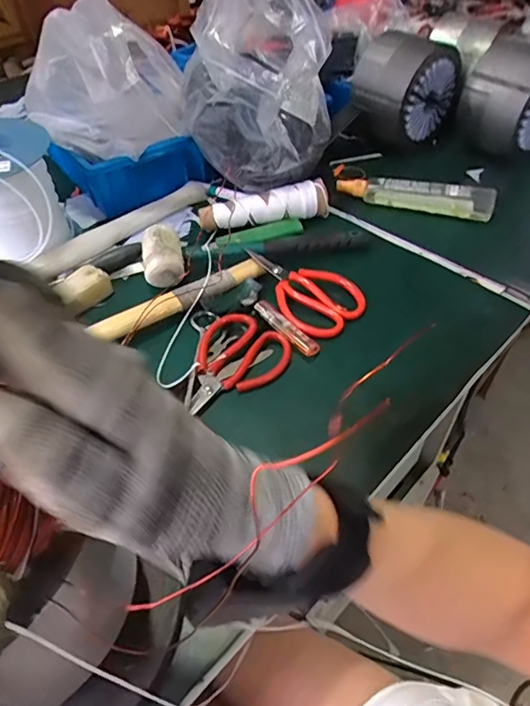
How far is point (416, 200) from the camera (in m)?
0.691
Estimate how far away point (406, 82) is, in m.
0.746
